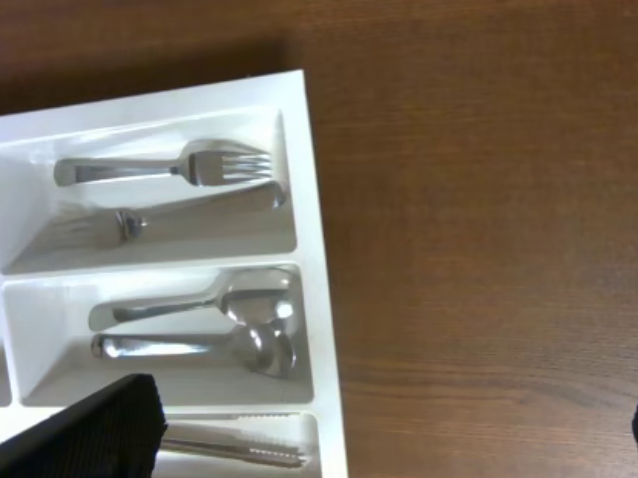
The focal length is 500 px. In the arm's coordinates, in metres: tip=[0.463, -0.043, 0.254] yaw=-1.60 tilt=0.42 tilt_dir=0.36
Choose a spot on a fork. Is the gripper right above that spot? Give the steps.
Fork: pixel (210, 167)
Going straight down, the gripper lands at: (457, 249)
Gap right in the picture ≈ -0.187 m
Gap up in the picture ≈ 0.060 m
Picture right, in the arm's axes = (cos(yaw), sin(yaw)) = (cos(-1.60), sin(-1.60)) = (-0.029, -1.000)
Picture up, in the arm's axes = (-sin(yaw), cos(yaw)) = (1.000, -0.029)
Move = gap right · picture right + gap up · picture up = -0.187 · (-0.029, -1.000) + 0.060 · (1.000, -0.029) = (0.065, 0.185) m
Goal = tip + move = (0.463, -0.043) + (0.065, 0.185) = (0.528, 0.142) m
Distance to move = √(0.065² + 0.185²) = 0.196 m
Lined up (within 0.02 m)? 0.196 ≥ 0.02, so no
